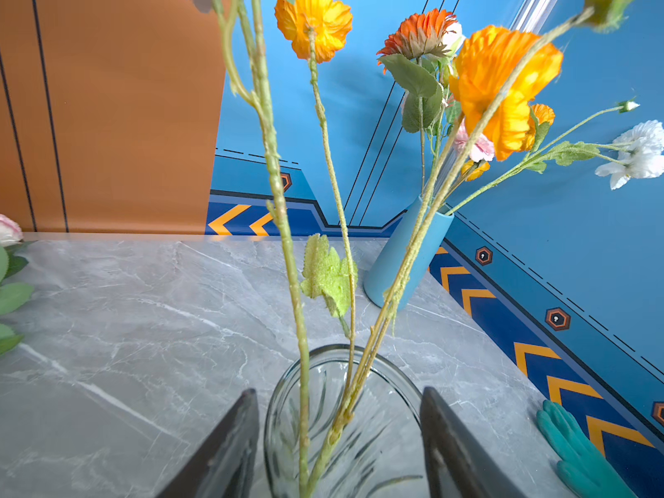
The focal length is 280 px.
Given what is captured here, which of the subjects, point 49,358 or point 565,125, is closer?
point 49,358

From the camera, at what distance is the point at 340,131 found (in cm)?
58.3

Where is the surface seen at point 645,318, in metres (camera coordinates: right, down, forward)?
(0.550, 0.114, 0.474)

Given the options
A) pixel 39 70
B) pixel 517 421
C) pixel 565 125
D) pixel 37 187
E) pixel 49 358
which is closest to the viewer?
pixel 49 358

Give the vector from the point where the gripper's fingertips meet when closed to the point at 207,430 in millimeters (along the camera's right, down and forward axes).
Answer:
(-136, 134, 213)

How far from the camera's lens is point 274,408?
135 millimetres

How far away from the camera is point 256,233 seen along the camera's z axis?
63.8cm

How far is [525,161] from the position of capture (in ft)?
1.46

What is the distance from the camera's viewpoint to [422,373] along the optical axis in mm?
475

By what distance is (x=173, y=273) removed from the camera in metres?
0.45

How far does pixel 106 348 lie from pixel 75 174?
0.26 meters

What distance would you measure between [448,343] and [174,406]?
0.48 meters

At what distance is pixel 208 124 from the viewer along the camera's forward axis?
46.2 centimetres

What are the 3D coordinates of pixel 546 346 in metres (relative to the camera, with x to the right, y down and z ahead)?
(0.469, 0.199, 0.597)

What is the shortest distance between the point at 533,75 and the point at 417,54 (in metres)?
0.28

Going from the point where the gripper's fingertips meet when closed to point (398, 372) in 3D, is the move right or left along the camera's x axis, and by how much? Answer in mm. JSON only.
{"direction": "right", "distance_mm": 40}

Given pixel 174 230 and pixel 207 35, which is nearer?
pixel 207 35

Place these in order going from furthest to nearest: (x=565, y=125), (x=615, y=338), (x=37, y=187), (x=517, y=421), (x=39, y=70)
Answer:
(x=565, y=125)
(x=615, y=338)
(x=517, y=421)
(x=37, y=187)
(x=39, y=70)

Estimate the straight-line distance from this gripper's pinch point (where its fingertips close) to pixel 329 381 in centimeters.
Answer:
8.0

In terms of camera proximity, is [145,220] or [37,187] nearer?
[37,187]

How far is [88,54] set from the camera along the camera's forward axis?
354mm

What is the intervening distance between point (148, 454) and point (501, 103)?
0.40m

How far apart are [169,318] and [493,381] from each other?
564 mm

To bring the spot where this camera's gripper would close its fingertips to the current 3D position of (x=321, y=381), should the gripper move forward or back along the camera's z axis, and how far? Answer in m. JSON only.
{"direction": "forward", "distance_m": 0.073}

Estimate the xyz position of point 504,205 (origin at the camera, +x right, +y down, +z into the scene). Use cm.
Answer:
(42.1, -9.9, 66.3)

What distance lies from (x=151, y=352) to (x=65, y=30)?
0.37m

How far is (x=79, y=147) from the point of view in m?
0.41
